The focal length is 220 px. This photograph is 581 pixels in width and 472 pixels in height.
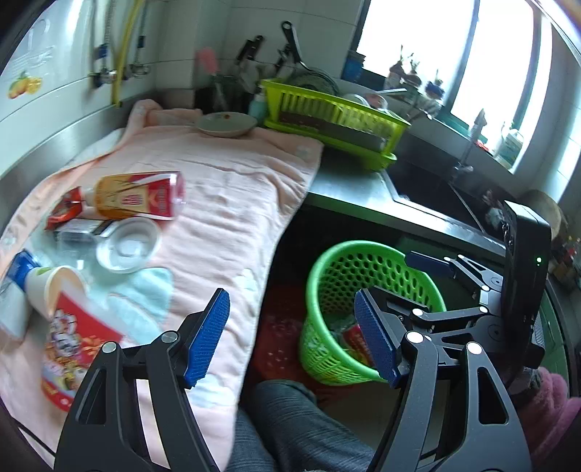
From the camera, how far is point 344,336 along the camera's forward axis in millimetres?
431

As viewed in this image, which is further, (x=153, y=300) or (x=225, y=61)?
(x=225, y=61)

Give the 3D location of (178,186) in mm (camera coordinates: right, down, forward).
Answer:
(-158, -68, 279)

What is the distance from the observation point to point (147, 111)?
0.519 metres

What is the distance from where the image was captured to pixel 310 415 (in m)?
0.250

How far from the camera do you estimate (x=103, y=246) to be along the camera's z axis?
0.218 meters

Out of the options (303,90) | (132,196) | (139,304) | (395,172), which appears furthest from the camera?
(395,172)

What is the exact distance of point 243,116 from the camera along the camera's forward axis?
0.626 m

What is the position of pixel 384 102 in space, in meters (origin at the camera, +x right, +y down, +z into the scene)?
(0.313, -0.450, 0.622)

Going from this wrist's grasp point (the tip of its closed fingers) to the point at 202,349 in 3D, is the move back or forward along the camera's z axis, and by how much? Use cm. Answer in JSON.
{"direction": "back", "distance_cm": 5.3}

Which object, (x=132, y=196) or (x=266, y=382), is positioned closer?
(x=132, y=196)

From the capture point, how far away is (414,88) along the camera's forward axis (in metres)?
0.681

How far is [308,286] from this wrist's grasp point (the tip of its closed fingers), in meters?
0.189

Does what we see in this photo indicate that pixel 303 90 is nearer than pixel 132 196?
No

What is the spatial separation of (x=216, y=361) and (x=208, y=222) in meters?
0.196

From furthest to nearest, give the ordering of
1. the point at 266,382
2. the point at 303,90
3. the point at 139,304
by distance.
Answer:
the point at 303,90, the point at 266,382, the point at 139,304

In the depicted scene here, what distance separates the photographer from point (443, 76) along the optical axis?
62.3 cm

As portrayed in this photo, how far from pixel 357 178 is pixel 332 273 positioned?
27.1 centimetres

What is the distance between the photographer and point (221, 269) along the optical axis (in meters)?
0.259

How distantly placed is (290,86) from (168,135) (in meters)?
0.348

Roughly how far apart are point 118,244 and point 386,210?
50.9 centimetres

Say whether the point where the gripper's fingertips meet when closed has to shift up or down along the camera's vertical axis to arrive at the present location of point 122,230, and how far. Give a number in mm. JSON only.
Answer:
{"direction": "up", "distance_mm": 41}

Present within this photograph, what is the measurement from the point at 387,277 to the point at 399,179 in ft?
1.535

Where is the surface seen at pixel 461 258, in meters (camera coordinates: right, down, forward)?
(0.186, 0.026, 0.195)

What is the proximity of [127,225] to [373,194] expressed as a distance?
0.500m

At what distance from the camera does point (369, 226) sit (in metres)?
0.495

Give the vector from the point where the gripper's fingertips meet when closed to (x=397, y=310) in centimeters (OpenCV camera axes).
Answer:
(7.7, 2.1, 1.3)
